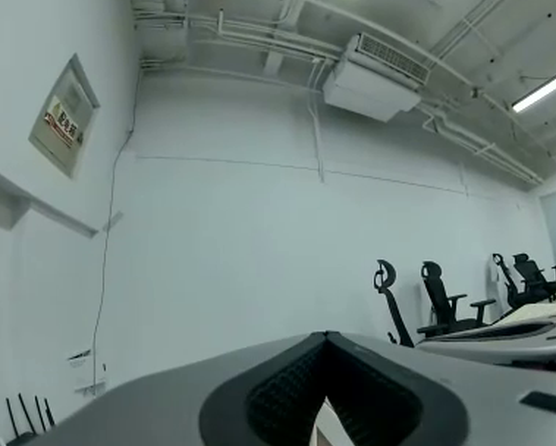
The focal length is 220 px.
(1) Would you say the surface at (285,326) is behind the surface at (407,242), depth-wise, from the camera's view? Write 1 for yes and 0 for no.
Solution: 0
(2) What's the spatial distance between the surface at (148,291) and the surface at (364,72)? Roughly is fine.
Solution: 233 cm
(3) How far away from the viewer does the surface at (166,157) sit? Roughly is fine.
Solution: 164 cm
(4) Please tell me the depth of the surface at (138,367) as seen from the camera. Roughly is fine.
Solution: 125 cm
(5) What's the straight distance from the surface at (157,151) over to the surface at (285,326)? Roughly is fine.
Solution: 163 cm
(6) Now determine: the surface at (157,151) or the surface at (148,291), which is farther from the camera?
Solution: the surface at (157,151)
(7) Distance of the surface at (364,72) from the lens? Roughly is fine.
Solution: 157 cm
